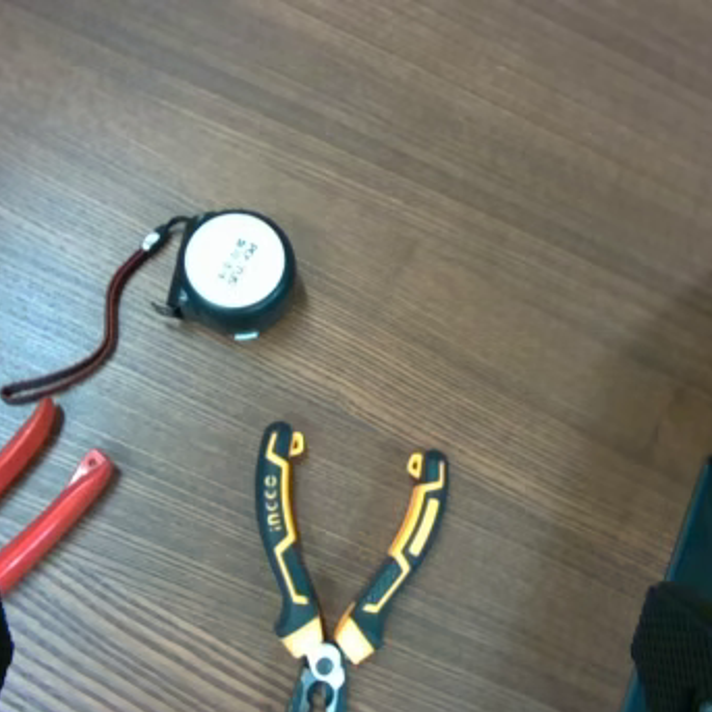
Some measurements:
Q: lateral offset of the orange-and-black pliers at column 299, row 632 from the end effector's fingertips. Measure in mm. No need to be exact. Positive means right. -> -11
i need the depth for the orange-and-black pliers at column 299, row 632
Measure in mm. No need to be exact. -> 292
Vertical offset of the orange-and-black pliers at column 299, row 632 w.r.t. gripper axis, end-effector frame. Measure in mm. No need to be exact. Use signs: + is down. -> 156
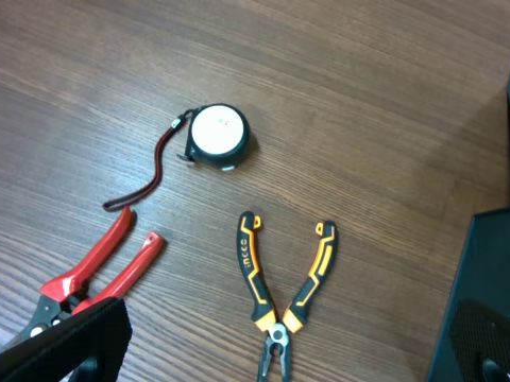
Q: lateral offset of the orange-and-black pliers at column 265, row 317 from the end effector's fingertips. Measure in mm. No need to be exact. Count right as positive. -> -23
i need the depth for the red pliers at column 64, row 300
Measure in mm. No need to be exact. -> 276
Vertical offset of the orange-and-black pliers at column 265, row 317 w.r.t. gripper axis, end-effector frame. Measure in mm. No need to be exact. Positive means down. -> 151
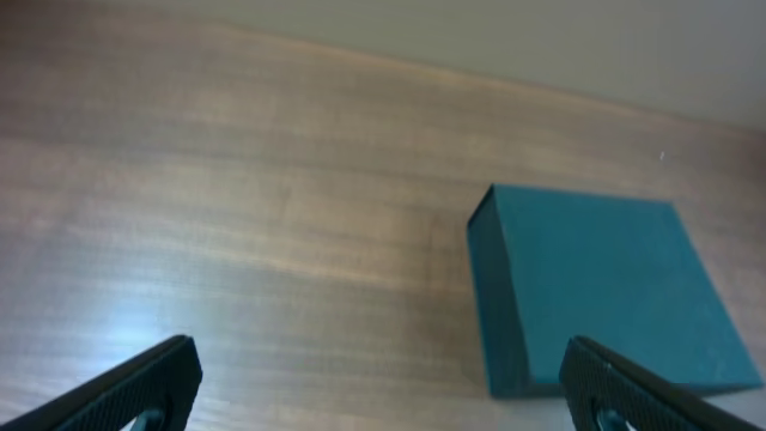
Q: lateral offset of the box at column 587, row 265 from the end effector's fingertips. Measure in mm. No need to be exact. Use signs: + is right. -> 180
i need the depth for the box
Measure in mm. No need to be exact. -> 342
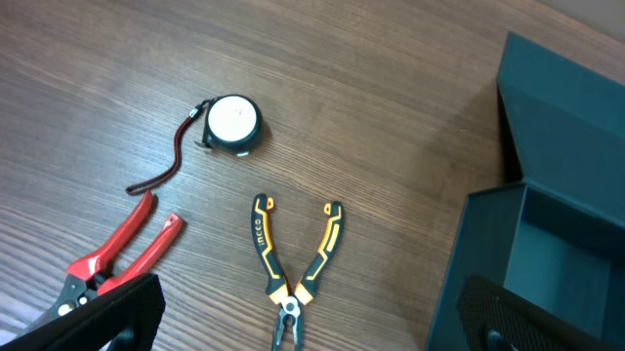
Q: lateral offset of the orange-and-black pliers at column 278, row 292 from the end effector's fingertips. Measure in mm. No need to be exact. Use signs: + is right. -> -31
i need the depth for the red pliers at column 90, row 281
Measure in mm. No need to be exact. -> 273
